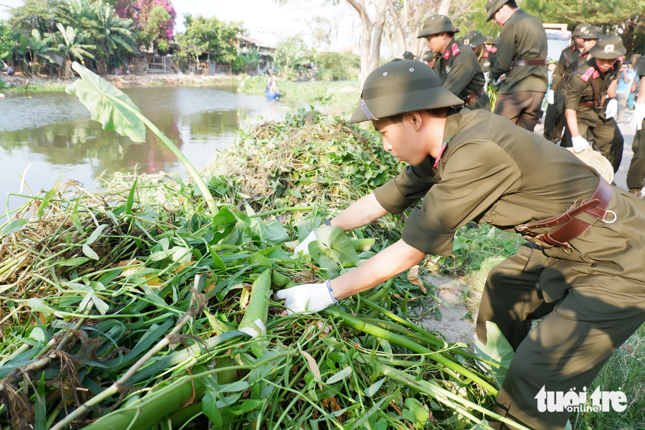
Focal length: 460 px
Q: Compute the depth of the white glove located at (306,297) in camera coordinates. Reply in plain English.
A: The camera's distance to the white glove located at (306,297) comes out to 141 cm.
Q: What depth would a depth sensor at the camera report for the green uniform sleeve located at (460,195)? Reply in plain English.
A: Measured from the camera, the green uniform sleeve located at (460,195) is 127 cm away.
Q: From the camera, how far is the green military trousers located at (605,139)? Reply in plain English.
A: Seen from the camera, the green military trousers located at (605,139) lie at a depth of 363 cm.
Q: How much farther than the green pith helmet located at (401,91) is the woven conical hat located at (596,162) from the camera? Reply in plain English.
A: The distance from the camera to the woven conical hat located at (596,162) exceeds that to the green pith helmet located at (401,91) by 155 cm.
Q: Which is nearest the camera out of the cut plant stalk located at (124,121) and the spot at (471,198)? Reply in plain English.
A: Between the cut plant stalk located at (124,121) and the spot at (471,198), the lens is nearest to the spot at (471,198).
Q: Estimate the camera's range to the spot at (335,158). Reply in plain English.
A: From where the picture was taken, the spot at (335,158) is about 292 cm away.
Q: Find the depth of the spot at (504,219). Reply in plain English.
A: The spot at (504,219) lies at roughly 138 cm from the camera.
